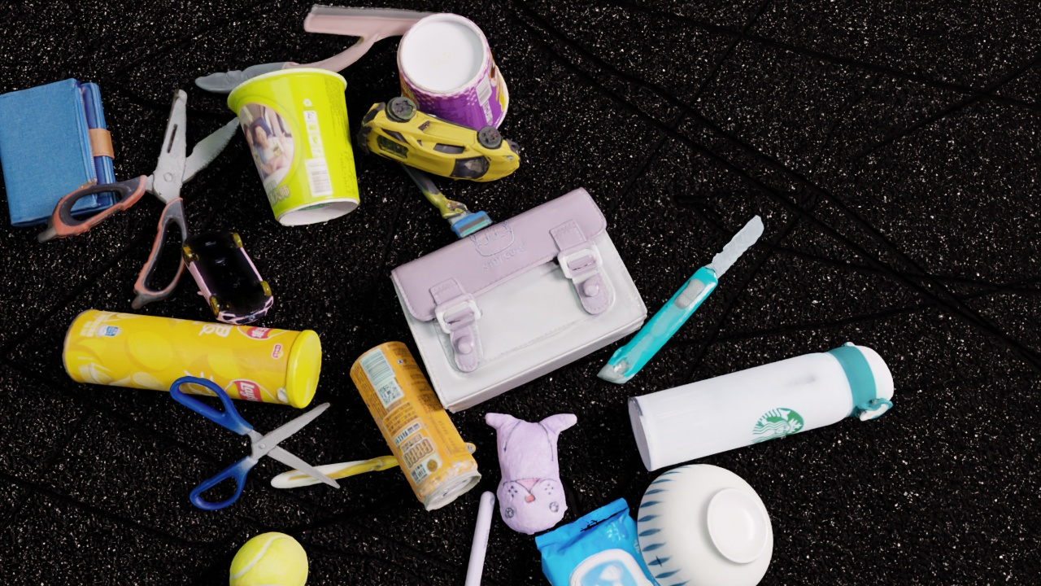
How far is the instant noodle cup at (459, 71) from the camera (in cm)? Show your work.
Edges: (453, 13), (453, 123)
Physical size ≈ 10.5 cm
Size in the image = 123 - 13 = 110 px
Focal length ≈ 750 px
Distance = focal length * physical size / size in the image = 750 * 10.5 / 110 = 71.6 cm
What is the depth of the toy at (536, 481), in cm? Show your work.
Edges: (531, 422), (531, 534)
Physical size ≈ 10.1 cm
Size in the image = 534 - 422 = 112 px
Distance = focal length * physical size / size in the image = 750 * 10.1 / 112 = 67.6 cm
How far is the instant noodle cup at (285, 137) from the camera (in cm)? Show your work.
Edges: (283, 69), (302, 224)
Physical size ≈ 14.9 cm
Size in the image = sqrt((302 - 283)^2 + (224 - 69)^2) = 156 px
Distance = focal length * physical size / size in the image = 750 * 14.9 / 156 = 71.6 cm
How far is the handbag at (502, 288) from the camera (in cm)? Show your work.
Edges: (416, 344), (620, 255)
Physical size ≈ 20.3 cm
Size in the image = sqrt((620 - 416)^2 + (344 - 255)^2) = 223 px
Distance = focal length * physical size / size in the image = 750 * 20.3 / 223 = 68.3 cm
